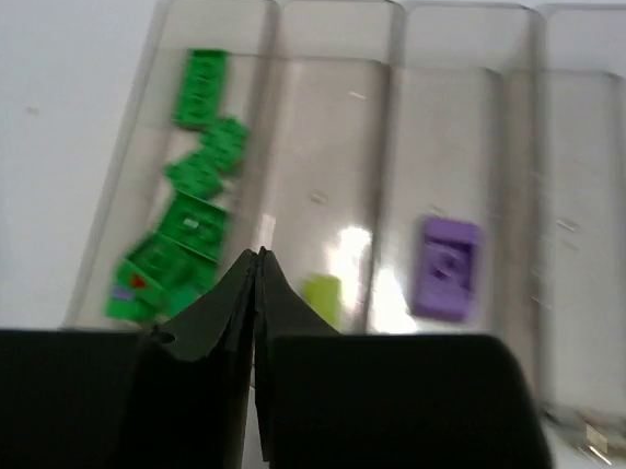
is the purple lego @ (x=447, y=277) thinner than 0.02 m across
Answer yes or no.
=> No
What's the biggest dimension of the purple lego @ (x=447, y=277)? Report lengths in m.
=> It comes to about 0.059 m.
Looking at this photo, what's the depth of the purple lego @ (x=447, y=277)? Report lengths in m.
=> It's roughly 0.245 m from the lens.
